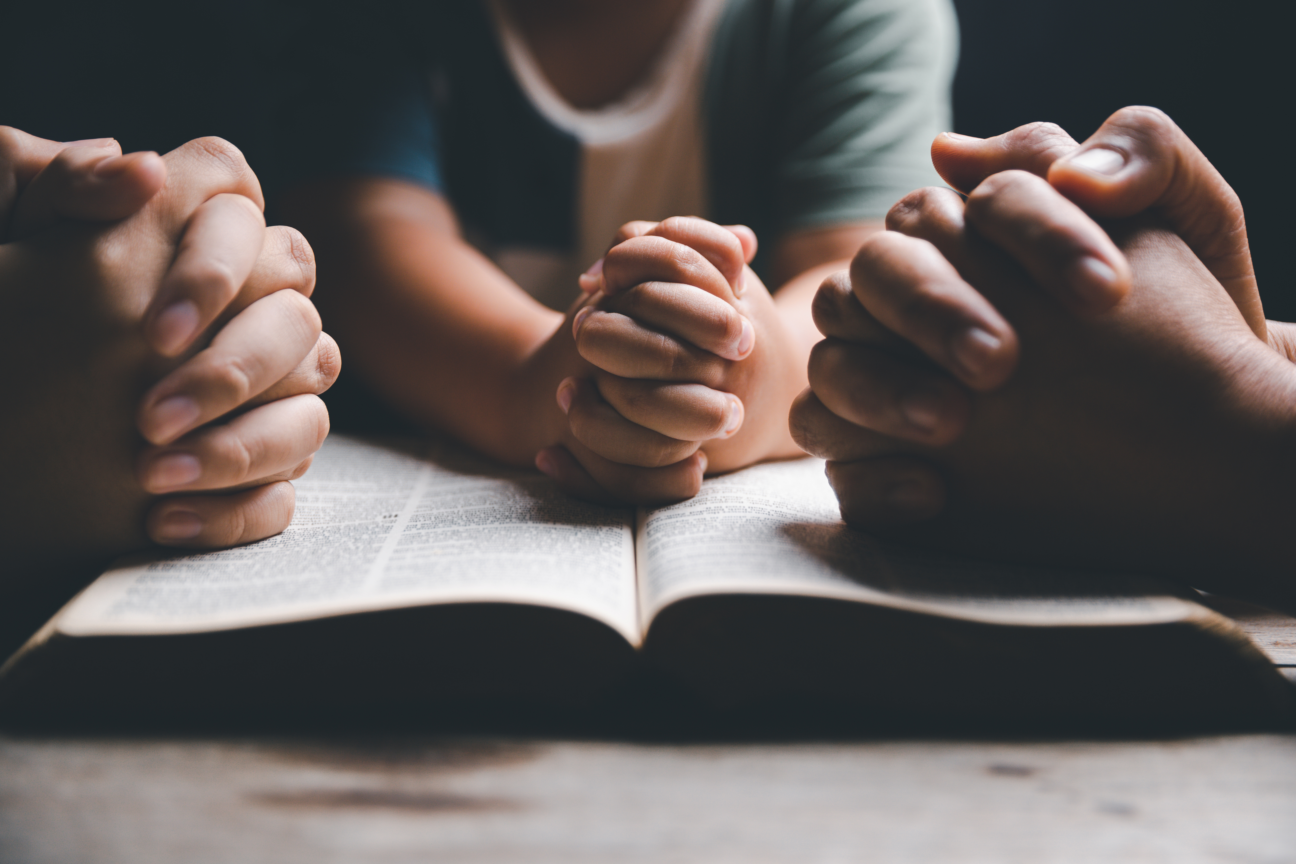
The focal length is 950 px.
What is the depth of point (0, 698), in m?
0.206
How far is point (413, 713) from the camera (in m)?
0.216
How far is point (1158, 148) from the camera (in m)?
0.236
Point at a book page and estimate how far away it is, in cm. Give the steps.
Location: (384, 549)
Endpoints: (73, 601), (627, 523)
Apparent span = sqrt((627 - 73)^2 + (601 - 523)^2) = 559 px
Actual span ≈ 14.5 cm
Depth = focal length * actual span / apparent span = 950 * 14.5 / 559 = 24.6 cm
